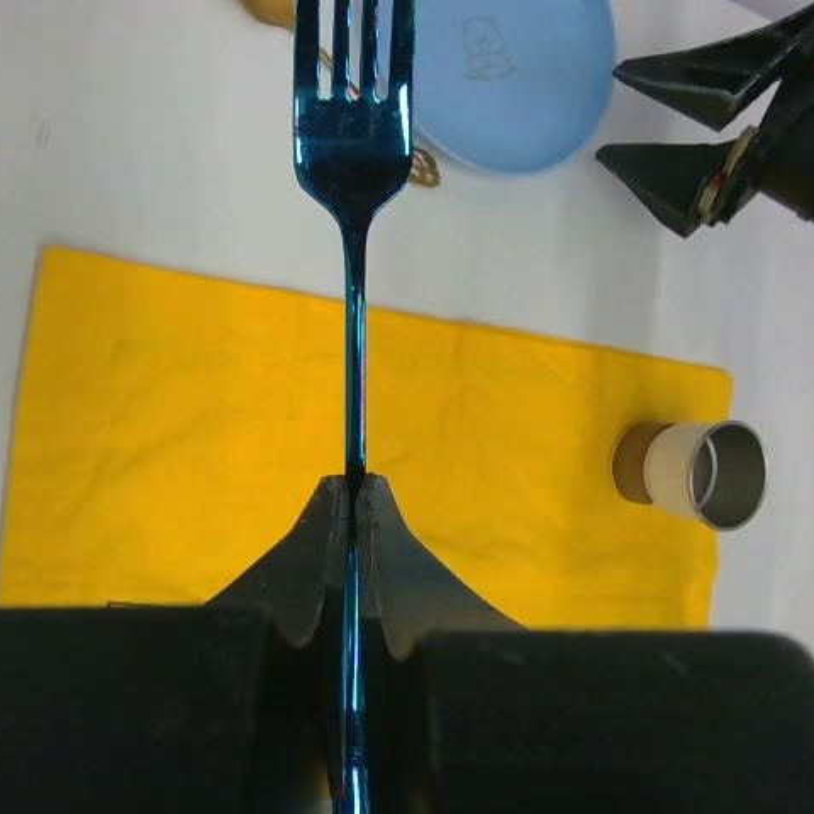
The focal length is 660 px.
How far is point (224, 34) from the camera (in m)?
0.404
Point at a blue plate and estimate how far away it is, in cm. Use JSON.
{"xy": [512, 92], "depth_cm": 48.1}
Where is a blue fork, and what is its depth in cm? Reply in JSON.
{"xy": [353, 139], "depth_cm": 12.8}
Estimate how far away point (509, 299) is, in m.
0.487
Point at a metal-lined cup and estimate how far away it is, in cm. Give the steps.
Pixel: (682, 479)
Edges: (690, 424), (690, 518)
Apparent size = 518 - 424 = 94 px
Physical size ≈ 6.6 cm
Distance from the camera = focal length * physical size / apparent size = 660 * 6.6 / 94 = 46.3 cm
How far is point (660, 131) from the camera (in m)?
0.538
